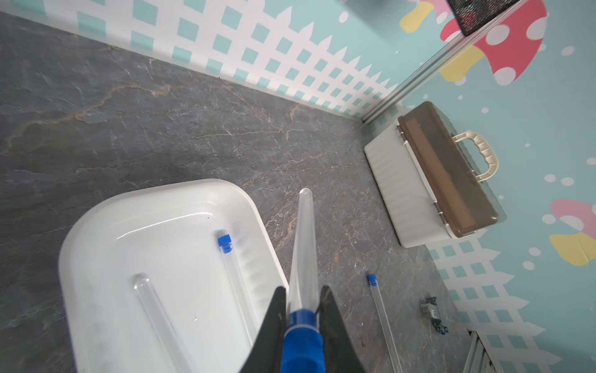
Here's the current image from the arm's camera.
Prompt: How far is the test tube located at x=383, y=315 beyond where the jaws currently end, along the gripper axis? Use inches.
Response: 7.3 in

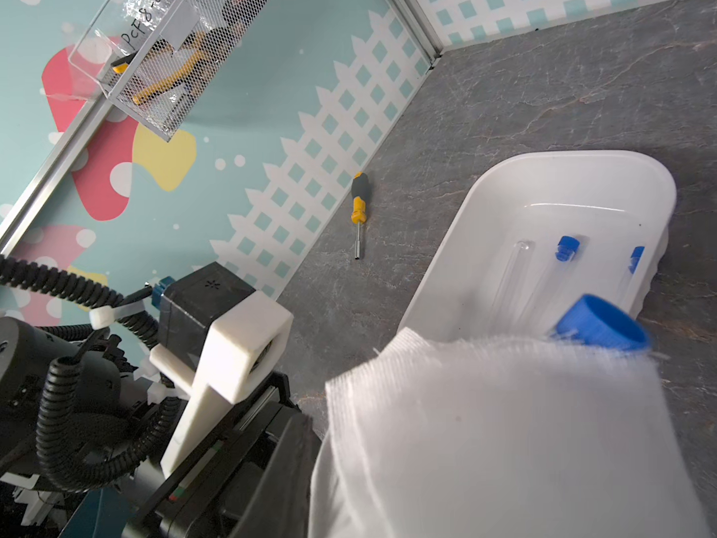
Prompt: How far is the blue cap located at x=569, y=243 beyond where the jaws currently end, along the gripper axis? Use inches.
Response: 8.8 in

